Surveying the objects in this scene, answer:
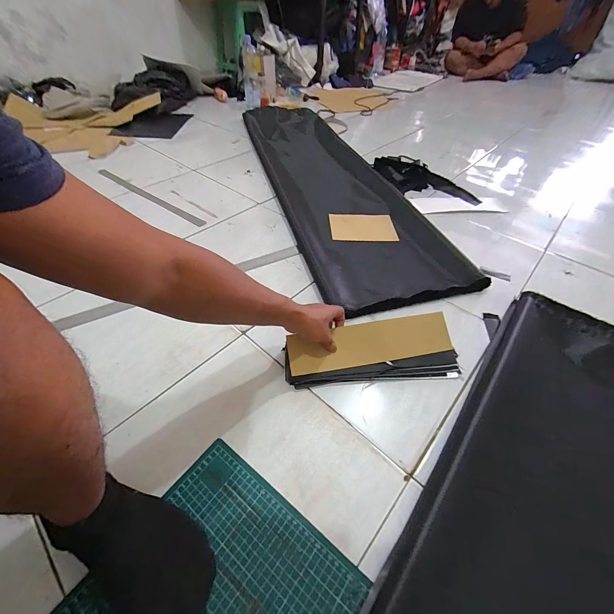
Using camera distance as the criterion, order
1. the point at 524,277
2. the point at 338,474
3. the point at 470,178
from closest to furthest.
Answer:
the point at 338,474 → the point at 524,277 → the point at 470,178

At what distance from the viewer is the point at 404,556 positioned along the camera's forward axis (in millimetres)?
384

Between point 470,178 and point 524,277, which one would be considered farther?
point 470,178

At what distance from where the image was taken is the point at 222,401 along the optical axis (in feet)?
1.738

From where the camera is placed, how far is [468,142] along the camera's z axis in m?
1.549

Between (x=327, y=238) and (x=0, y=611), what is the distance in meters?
0.880

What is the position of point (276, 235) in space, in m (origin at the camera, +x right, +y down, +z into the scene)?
(-0.094, -0.220, 0.898)

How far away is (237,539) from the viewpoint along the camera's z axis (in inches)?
15.52

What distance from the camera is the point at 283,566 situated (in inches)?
14.85

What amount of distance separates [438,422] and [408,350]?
0.137 metres

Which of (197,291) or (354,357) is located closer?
(197,291)

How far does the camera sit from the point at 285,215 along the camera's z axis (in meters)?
0.972

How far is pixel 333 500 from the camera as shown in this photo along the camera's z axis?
0.431 m

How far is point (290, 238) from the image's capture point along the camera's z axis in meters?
0.880

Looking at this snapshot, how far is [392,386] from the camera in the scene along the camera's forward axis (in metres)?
0.553

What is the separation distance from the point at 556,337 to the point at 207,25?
106.23 inches

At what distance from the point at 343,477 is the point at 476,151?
5.809 feet

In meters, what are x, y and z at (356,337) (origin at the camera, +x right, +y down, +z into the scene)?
(0.097, 0.059, 0.575)

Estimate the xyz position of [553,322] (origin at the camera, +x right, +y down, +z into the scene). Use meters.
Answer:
(0.546, 0.033, 0.653)

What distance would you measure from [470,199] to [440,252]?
0.419m

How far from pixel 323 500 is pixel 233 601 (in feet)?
0.505

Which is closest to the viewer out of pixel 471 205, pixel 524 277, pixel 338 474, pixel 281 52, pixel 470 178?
pixel 338 474

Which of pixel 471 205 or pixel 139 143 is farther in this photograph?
pixel 139 143
